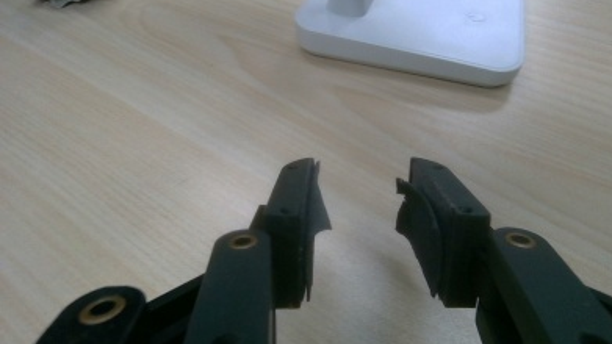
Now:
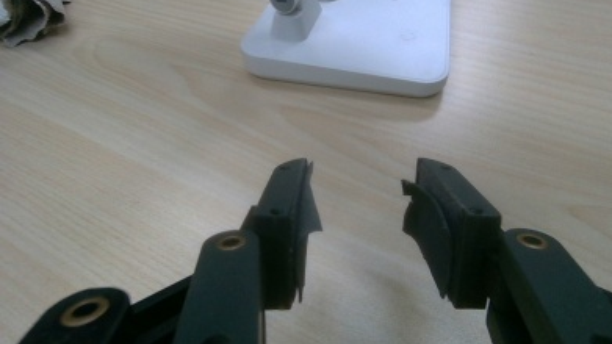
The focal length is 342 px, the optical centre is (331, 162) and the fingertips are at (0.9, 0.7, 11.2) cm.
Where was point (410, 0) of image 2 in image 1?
out of view
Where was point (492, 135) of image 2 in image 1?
[566, 133]
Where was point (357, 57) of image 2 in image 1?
[421, 38]
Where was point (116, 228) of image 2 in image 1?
[165, 207]
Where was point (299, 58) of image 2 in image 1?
[357, 35]
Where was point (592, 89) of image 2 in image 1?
out of view
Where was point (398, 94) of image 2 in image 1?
[463, 82]
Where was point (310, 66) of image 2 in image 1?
[368, 45]
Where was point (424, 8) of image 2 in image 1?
out of view
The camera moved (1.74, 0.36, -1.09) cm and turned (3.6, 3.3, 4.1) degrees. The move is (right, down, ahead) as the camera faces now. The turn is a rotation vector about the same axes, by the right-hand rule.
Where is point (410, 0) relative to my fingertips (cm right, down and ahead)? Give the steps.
Match in image 1: out of view, so can't triangulate
Estimated depth: about 23.6 cm
Right of the camera = (x - centre x) * depth / focal length = (410 - 331) * 23.6 / 342 = 5.5 cm
Down from the camera = (y - centre y) * depth / focal length = (0 - 162) * 23.6 / 342 = -11.2 cm
Offset = (right, down, depth) - fingertips = (5.5, -11.2, 23.6) - (0.9, 0.7, 11.2) = (4.6, -11.9, 12.4) cm
Is that point where the fingertips would close? no
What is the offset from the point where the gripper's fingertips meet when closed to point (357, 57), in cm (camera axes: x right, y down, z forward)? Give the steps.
Match in image 1: (421, 38)
Lens distortion: small
With the camera's turn undone = (421, 38) rotated by (-3.6, -3.3, -4.1) degrees = (391, 58)
Shift in x = 391 - 357 = 34 px
Pixels from centre = 391 - 331 = 60 px
Depth = (focal length * move right - pixels from centre * move ahead) / shift = (342 * 1.74 - 60 * (-1.09)) / 34 = (595.08 - (-65.4)) / 34 = 660.48 / 34 = 19.4 cm
Right of the camera = (x - centre x) * depth / focal length = (357 - 331) * 19.4 / 342 = 1.5 cm
Down from the camera = (y - centre y) * depth / focal length = (57 - 162) * 19.4 / 342 = -6.0 cm
Offset = (right, down, depth) - fingertips = (1.5, -6.0, 19.4) - (0.9, 0.7, 11.2) = (0.6, -6.7, 8.2) cm
Is that point where the fingertips would close? no
